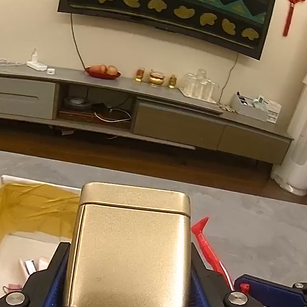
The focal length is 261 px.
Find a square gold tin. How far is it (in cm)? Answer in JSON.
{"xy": [128, 252], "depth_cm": 9.0}
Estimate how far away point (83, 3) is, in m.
1.345
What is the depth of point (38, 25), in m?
1.477
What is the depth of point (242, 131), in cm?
157.2
